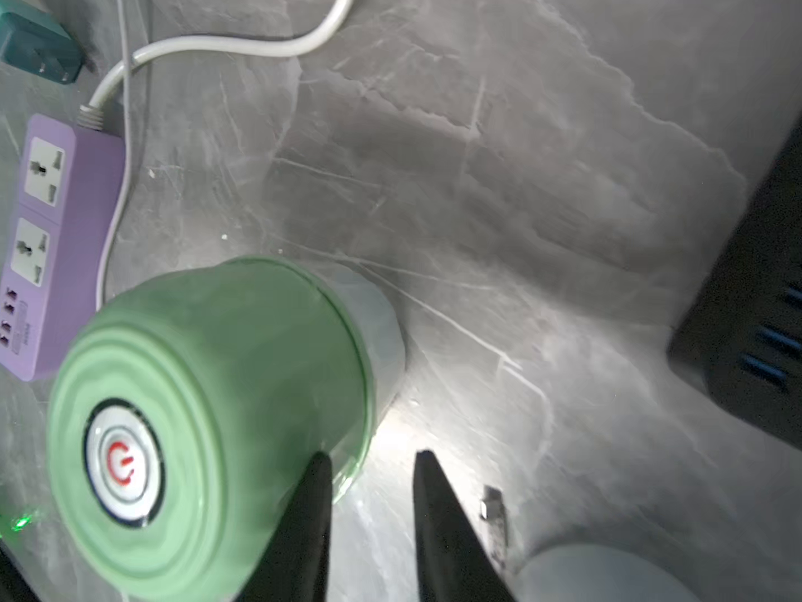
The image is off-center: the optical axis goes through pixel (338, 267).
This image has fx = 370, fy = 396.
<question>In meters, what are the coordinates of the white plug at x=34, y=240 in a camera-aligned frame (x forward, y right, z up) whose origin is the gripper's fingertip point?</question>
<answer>0.145, -0.211, 0.061</answer>
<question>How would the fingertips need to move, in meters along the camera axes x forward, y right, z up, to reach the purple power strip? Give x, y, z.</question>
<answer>0.130, -0.173, 0.106</answer>
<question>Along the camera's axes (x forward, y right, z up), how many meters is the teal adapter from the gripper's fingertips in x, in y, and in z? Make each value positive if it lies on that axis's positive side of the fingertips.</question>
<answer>0.140, -0.212, 0.181</answer>
